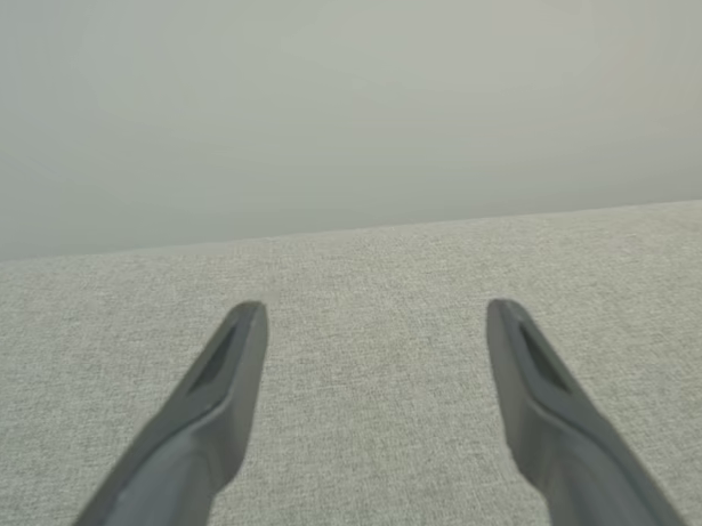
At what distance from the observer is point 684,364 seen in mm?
249

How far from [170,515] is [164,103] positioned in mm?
533

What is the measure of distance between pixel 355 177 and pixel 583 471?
1.801ft

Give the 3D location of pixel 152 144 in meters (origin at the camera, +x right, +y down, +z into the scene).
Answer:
(-0.199, -0.120, 0.561)

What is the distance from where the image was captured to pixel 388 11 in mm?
515

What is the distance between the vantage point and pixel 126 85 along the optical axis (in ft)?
1.732

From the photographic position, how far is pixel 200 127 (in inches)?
21.91

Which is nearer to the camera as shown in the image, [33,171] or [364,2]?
[364,2]

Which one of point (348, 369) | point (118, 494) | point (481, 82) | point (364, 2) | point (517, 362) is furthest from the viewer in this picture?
point (481, 82)

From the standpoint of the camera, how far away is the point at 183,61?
0.521 metres

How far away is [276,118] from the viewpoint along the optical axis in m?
0.559

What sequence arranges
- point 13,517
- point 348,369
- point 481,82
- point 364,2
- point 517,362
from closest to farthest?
point 517,362 < point 13,517 < point 348,369 < point 364,2 < point 481,82

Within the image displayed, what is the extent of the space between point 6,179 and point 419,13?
17.50 inches

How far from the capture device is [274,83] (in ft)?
1.774

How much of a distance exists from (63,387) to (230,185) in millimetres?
375

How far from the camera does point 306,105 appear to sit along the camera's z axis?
1.820ft

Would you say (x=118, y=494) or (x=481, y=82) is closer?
(x=118, y=494)

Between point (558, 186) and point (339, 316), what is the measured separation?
1.434 feet

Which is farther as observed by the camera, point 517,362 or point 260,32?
point 260,32

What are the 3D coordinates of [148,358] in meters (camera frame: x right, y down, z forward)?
(-0.095, 0.045, 0.261)

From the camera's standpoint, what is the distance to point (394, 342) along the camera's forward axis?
0.875ft

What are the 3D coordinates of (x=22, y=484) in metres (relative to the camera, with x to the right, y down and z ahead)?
(-0.122, 0.083, 0.202)

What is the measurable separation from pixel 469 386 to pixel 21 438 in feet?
0.613
